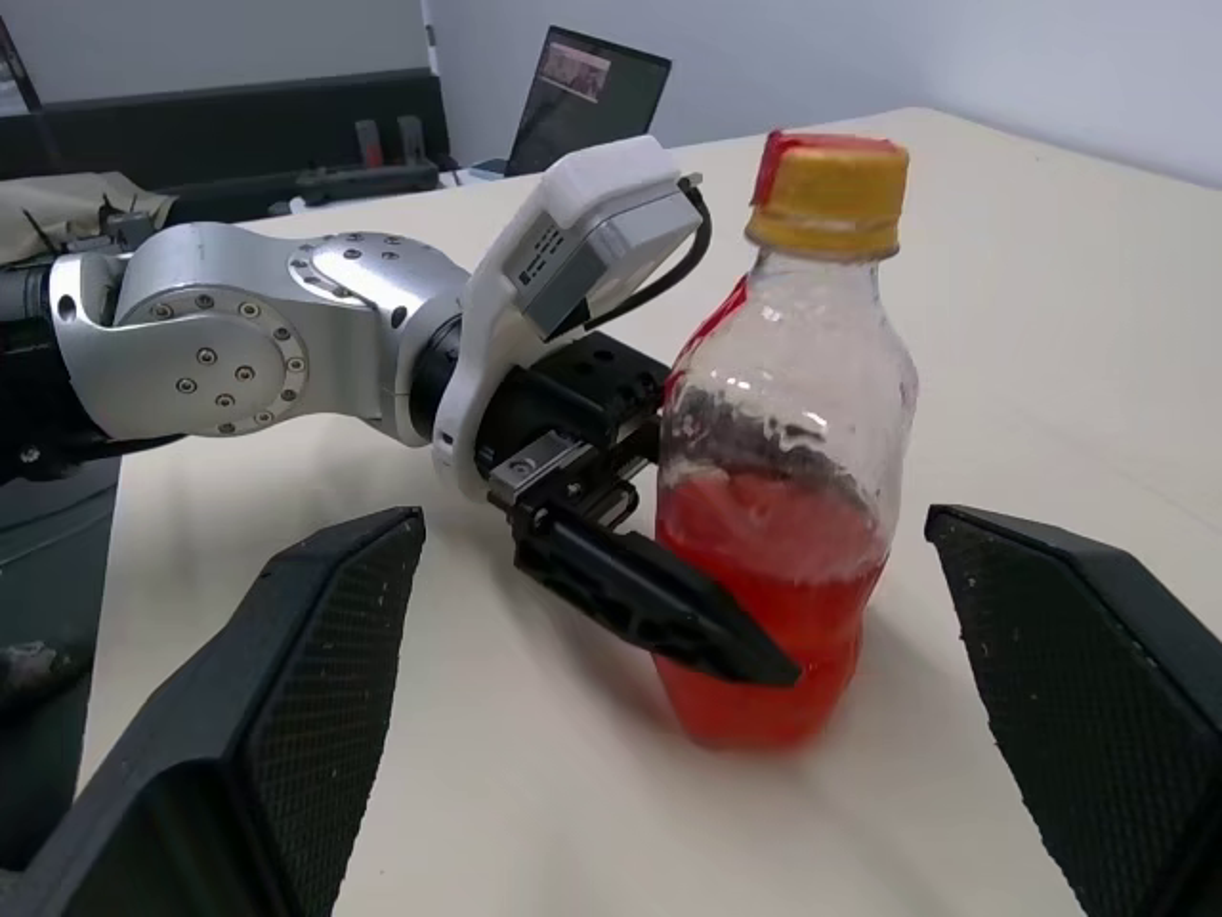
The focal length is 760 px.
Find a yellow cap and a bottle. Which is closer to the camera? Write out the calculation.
Yellow cap: at (829, 190), depth ≈ 14.0 cm
Bottle: at (791, 392), depth ≈ 16.2 cm
Depths: 14.0 < 16.2
Closer: yellow cap
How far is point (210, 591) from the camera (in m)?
0.300
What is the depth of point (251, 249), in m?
0.239
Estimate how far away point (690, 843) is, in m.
0.209
